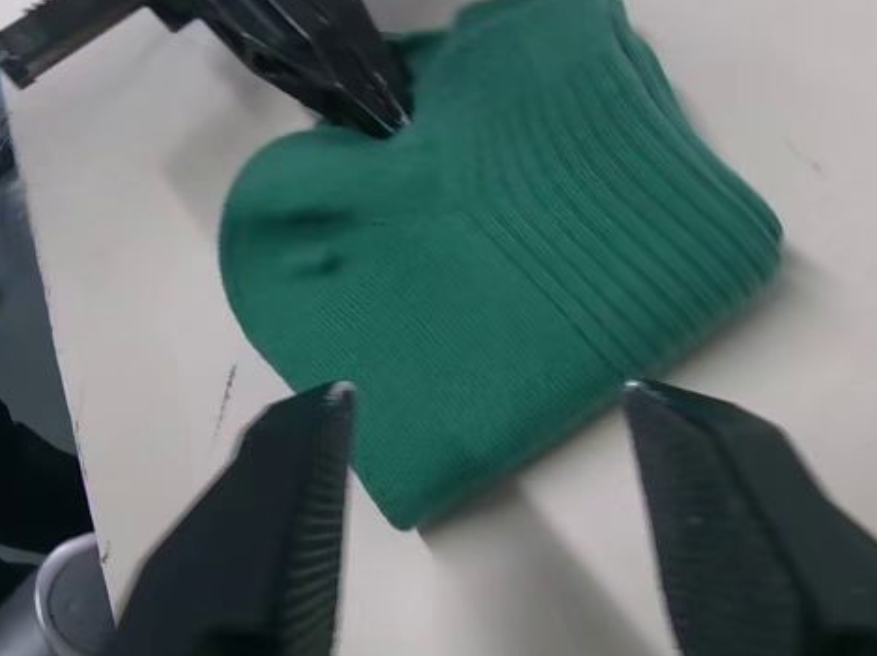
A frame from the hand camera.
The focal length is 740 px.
[INFO] the green socks_width: 9.7cm
[INFO] the green socks depth estimate: 15.0cm
